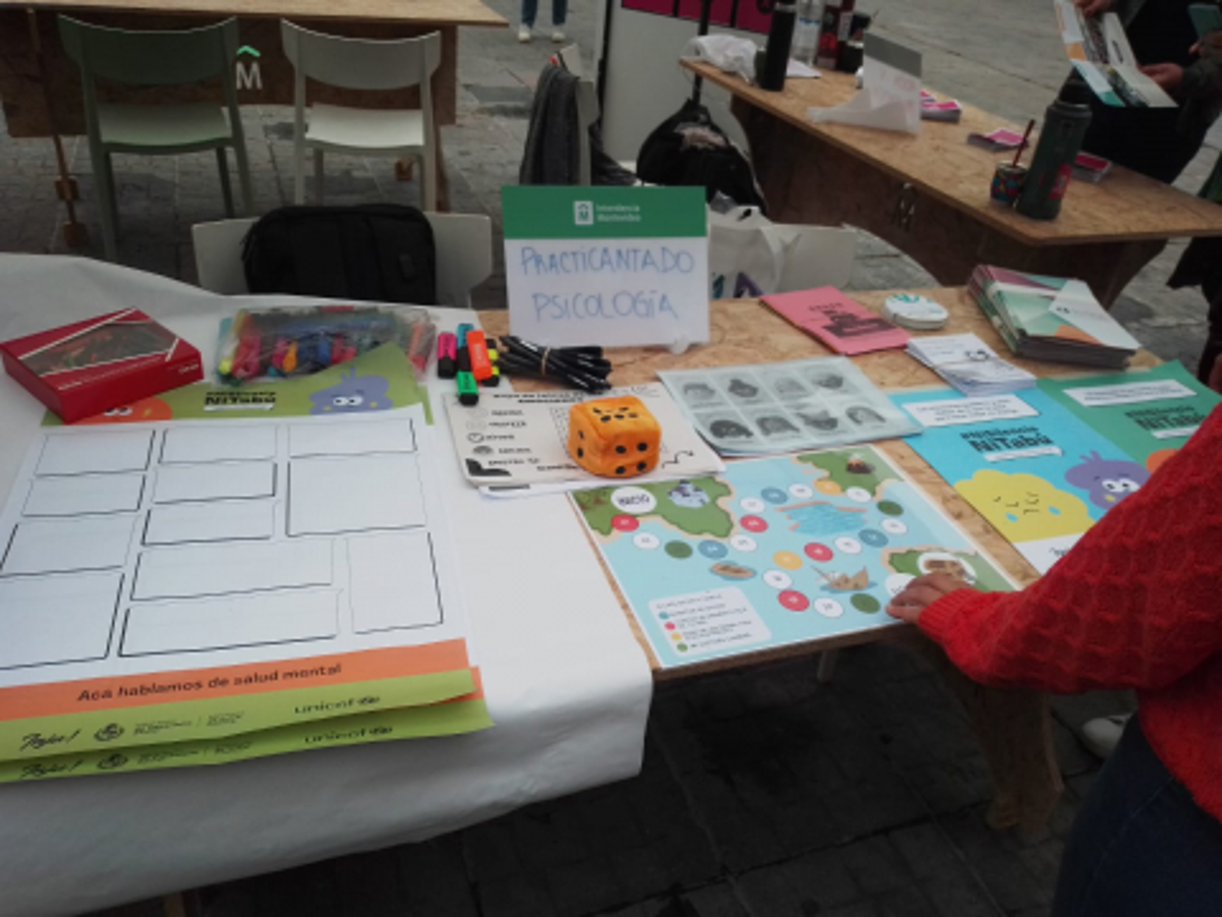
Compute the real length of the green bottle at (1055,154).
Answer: Measured along its longest side, the green bottle at (1055,154) is about 0.24 m.
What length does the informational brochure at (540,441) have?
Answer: End to end, the informational brochure at (540,441) spans about 0.30 m.
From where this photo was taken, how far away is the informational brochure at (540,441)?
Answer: Along the camera's viewing axis, the informational brochure at (540,441) is 1.42 m out.
